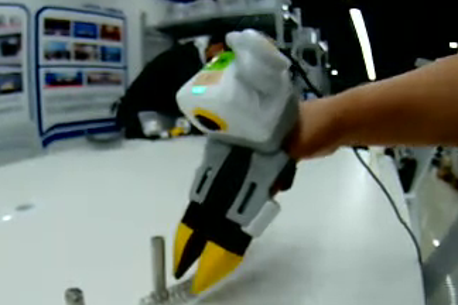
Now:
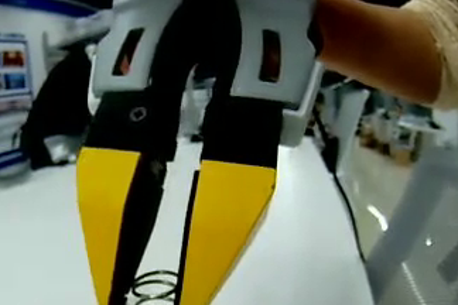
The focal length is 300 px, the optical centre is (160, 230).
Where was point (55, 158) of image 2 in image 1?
[147, 132]
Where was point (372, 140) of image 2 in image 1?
[449, 173]
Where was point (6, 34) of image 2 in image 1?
[105, 8]
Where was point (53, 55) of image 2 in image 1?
[150, 35]
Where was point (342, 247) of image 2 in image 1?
[404, 247]
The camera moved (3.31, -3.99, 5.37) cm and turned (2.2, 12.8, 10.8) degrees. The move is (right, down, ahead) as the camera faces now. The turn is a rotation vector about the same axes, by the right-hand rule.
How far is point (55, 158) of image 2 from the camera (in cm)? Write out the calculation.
In image 1: (147, 132)
Lens distortion: too large to triangulate
Depth: about 127.9 cm
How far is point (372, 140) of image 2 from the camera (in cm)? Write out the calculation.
In image 1: (449, 173)
Lens distortion: too large to triangulate
Depth: about 398.9 cm
